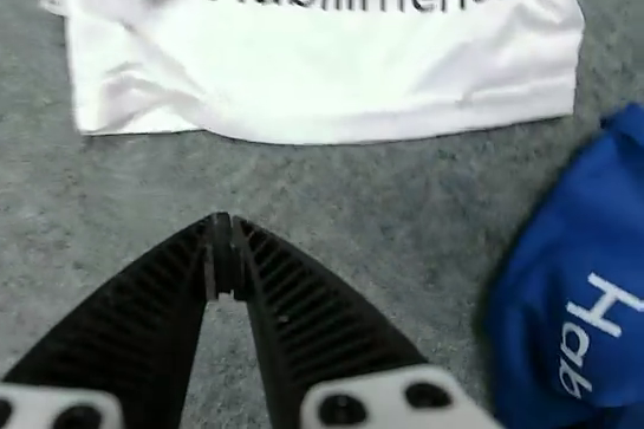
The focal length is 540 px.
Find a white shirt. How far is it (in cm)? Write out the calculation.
Pixel: (325, 41)
Edges: (56, 4), (578, 4)
Span in the image = 578 - 56 = 522 px
Real span ≈ 22.6 cm
Depth = focal length · real span / span in the image = 540 · 22.6 / 522 = 23.4 cm
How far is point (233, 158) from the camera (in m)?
0.236
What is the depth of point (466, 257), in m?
0.243
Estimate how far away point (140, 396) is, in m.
0.079
